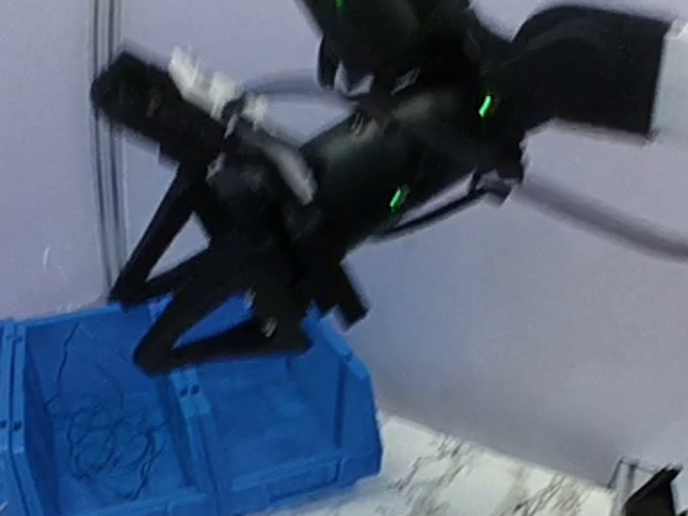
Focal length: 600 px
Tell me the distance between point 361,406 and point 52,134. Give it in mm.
approx. 528 millimetres

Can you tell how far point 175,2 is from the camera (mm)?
approx. 669 millimetres

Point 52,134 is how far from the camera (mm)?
approx. 708 millimetres

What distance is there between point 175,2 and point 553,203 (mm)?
approx. 496 millimetres

